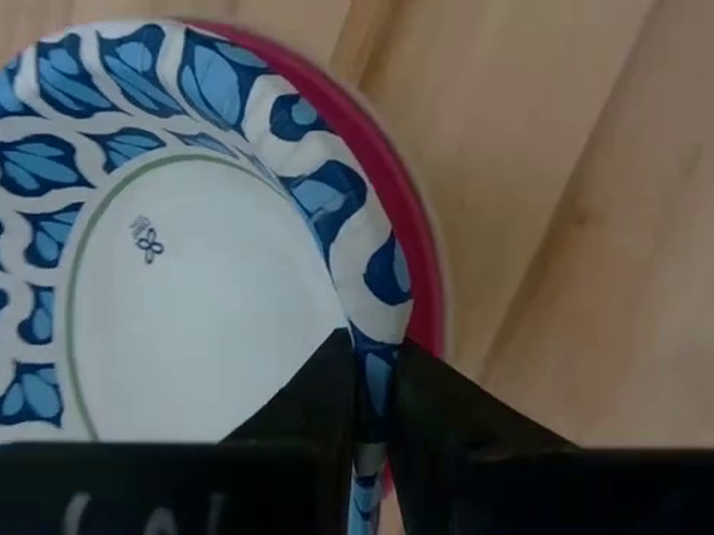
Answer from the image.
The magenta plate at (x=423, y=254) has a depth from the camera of 137 millimeters.
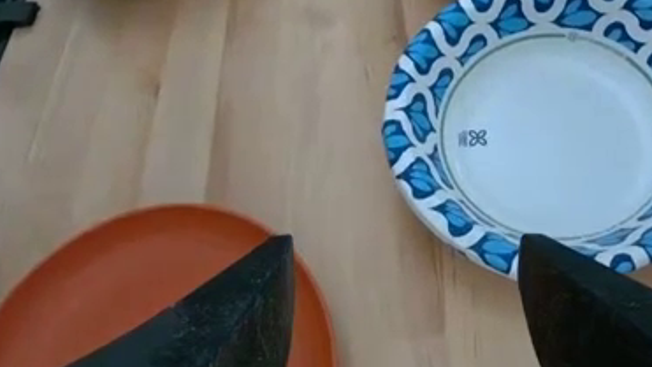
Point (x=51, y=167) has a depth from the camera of 400 millimeters.
